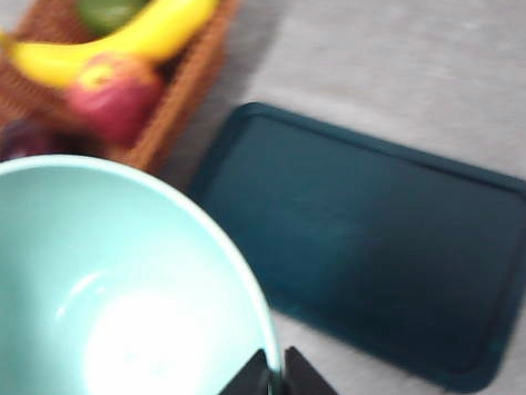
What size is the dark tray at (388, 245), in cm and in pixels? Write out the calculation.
Real span: about 26.5 cm
Opposite edges: (193, 184), (522, 297)
Span in the image = sqrt((522 - 193)^2 + (297 - 184)^2) = 348 px
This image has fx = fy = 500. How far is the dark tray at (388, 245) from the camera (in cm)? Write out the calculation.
Depth = focal length * real span / span in the image = 500 * 26.5 / 348 = 38.1 cm
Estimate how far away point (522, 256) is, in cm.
34.7
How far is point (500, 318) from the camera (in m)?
0.336
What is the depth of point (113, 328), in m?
0.178
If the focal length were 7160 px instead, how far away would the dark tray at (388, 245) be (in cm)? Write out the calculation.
Depth = focal length * real span / span in the image = 7160 * 26.5 / 348 = 545.2 cm
